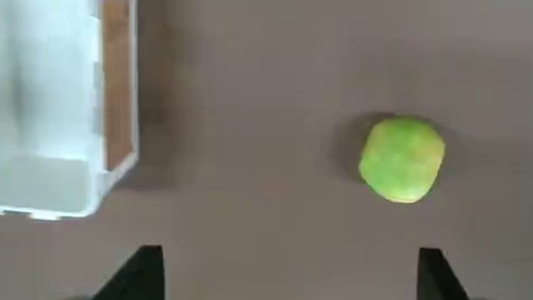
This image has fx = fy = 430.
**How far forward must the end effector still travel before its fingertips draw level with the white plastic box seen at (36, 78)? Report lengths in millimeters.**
About 299 mm.

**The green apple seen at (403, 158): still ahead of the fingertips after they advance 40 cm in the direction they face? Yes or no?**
No

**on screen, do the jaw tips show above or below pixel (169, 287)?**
In the image, the jaw tips are above pixel (169, 287).

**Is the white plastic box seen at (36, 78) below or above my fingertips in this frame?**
In the frame, the white plastic box seen at (36, 78) is above the fingertips.

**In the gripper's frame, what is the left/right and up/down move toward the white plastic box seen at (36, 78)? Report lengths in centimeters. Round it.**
Go 29 cm to the left and 5 cm up.

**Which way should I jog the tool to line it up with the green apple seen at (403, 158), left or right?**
Right, that's it.

